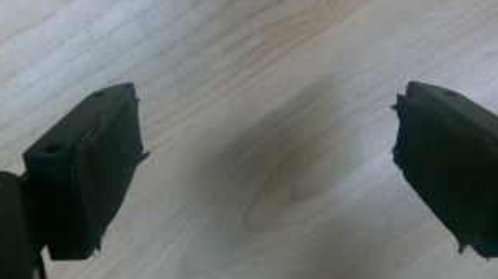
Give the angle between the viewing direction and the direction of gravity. 5 deg
